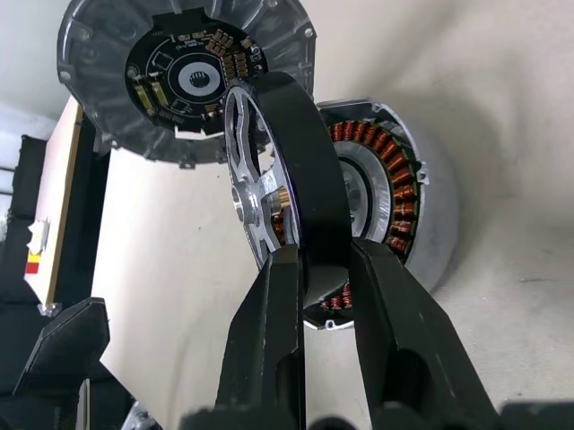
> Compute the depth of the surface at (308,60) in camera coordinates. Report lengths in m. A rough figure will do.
Roughly 0.13 meters.
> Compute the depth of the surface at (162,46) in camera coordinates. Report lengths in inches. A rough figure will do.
Roughly 5 inches.
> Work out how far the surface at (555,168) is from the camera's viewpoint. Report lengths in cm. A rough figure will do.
The depth is 11 centimeters.
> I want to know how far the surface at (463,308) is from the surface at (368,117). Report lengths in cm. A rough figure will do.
That's roughly 8 centimeters.
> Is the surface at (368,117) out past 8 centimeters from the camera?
Yep
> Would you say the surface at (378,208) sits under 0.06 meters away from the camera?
Nope
